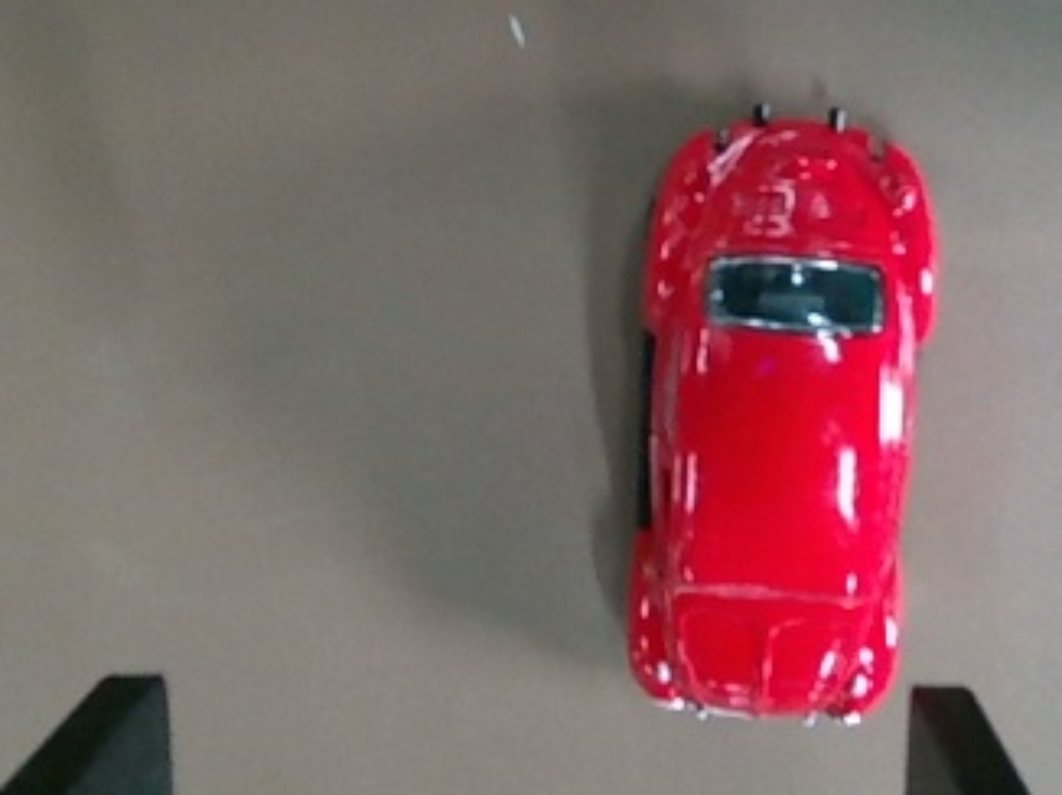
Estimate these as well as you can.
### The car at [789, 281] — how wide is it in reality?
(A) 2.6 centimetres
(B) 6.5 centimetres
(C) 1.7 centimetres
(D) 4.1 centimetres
D

